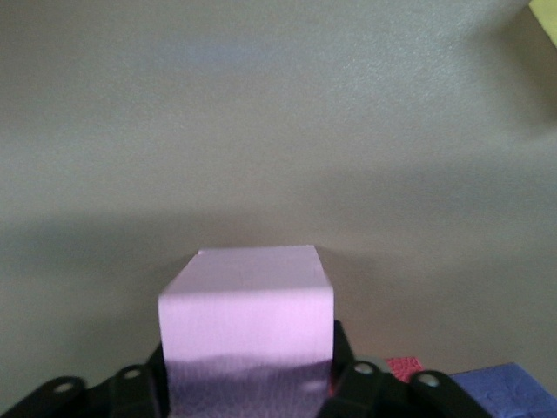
In a photo editor, should I drag the blue block at pixel <507, 392> right or left to bring it horizontally closer to the textured pink foam cube at pixel <246, 315>?
Answer: Left
Suppose the planner flips the frame vertically. Which side, left or right, holds the blue block at pixel <507, 392>?
Answer: Right
